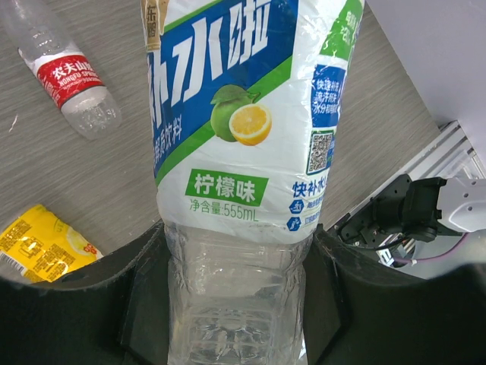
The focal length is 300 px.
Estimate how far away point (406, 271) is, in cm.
55.4
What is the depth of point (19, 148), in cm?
37.4
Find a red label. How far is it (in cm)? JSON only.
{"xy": [68, 75], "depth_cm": 34.7}
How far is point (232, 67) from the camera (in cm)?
7.5
